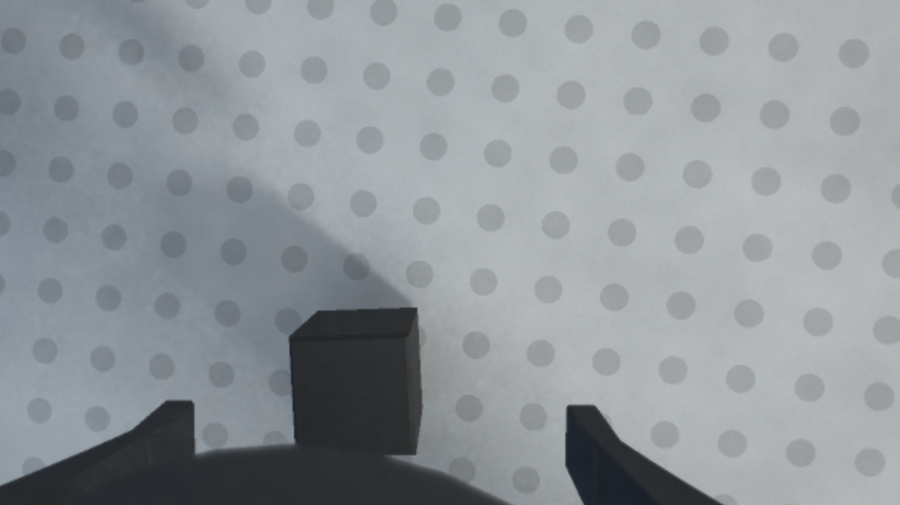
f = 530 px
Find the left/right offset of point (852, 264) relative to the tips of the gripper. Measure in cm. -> Right by 15.8 cm
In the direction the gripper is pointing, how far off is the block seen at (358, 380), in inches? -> Approx. 1.3 in
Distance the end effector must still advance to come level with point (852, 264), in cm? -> Approx. 6.3 cm
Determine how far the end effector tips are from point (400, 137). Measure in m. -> Approx. 0.103 m
